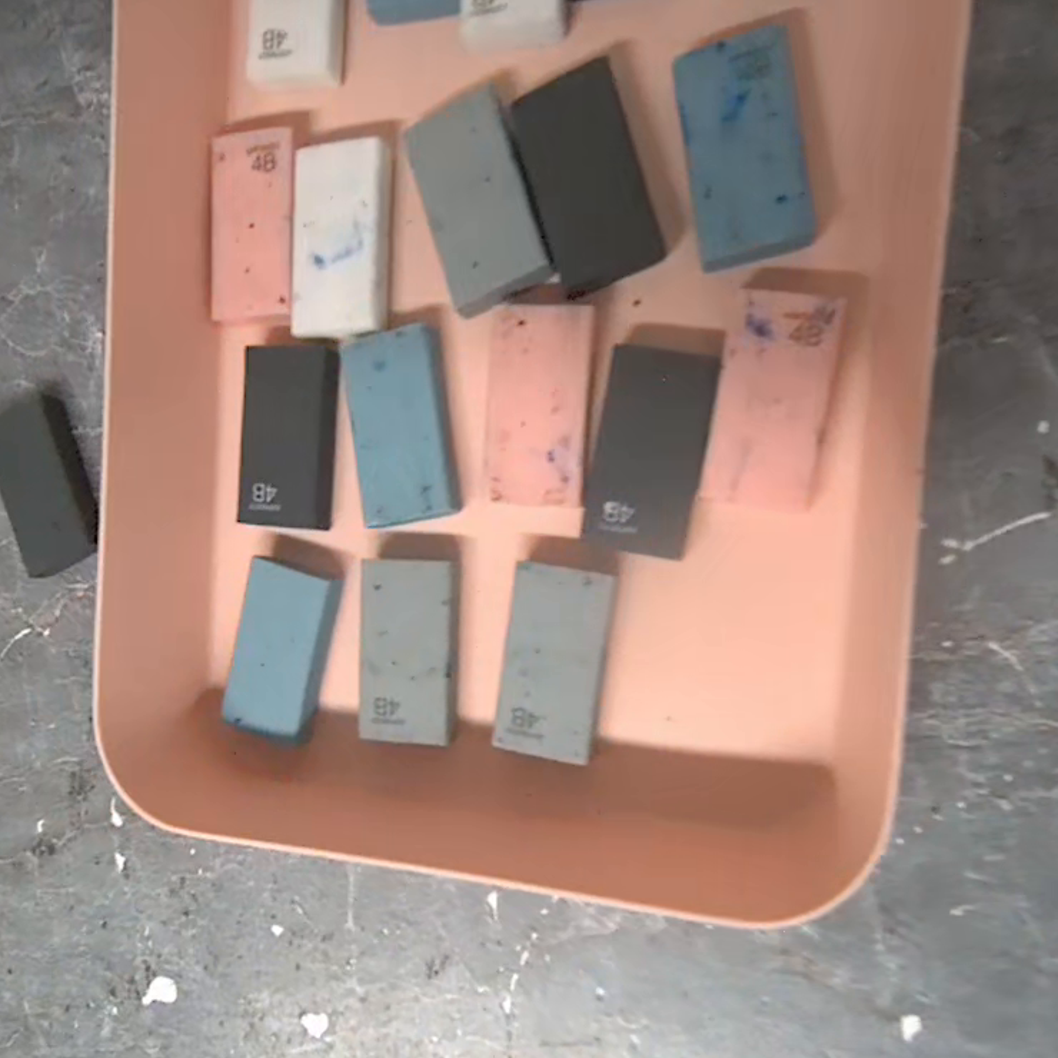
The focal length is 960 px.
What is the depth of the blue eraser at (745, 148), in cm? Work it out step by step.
Actual span ≈ 4.8 cm
Opposite edges: (729, 38), (762, 260)
Apparent span = √((762 - 729)² + (260 - 38)²) = 224 px
Depth = focal length × actual span / apparent span = 960 × 4.8 / 224 = 20.6 cm
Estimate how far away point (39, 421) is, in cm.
28.6
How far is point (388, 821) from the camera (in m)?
0.251
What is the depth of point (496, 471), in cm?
24.3
